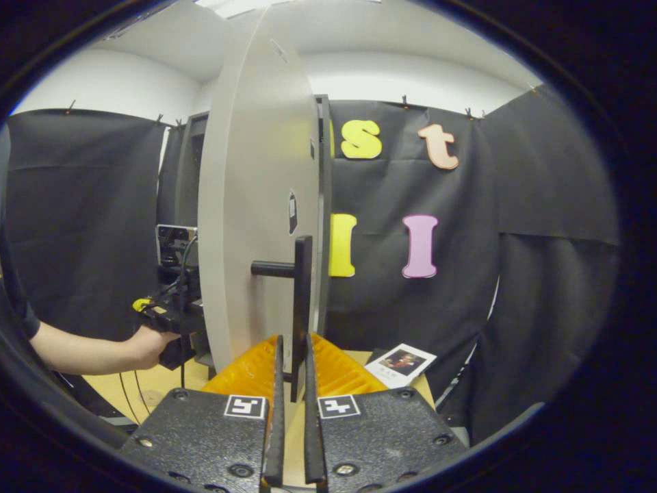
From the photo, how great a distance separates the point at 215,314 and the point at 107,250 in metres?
0.703

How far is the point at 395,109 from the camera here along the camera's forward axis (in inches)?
34.56

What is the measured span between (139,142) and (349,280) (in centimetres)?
99.8

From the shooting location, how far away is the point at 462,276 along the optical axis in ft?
2.620

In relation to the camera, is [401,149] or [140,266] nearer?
[140,266]

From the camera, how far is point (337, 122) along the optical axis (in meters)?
0.937

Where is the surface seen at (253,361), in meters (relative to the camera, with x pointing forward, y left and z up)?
(0.098, 0.038, -0.071)

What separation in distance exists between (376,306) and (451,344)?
1.454 ft

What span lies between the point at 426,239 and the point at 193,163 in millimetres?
855

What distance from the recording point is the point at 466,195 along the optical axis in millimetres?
813

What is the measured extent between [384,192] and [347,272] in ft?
1.342

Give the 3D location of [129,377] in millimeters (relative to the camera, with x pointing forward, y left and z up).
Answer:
(363, 632, -506)

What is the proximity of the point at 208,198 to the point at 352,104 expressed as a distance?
1163 millimetres

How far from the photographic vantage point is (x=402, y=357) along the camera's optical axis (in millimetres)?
569

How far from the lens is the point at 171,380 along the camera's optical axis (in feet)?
1.445

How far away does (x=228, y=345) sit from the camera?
0.357 ft

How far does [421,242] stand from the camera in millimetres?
829

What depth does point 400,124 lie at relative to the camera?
875mm

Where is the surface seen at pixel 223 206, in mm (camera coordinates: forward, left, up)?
(103, 54, 24)

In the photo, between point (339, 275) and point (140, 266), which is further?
point (339, 275)

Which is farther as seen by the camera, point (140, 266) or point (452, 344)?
point (452, 344)
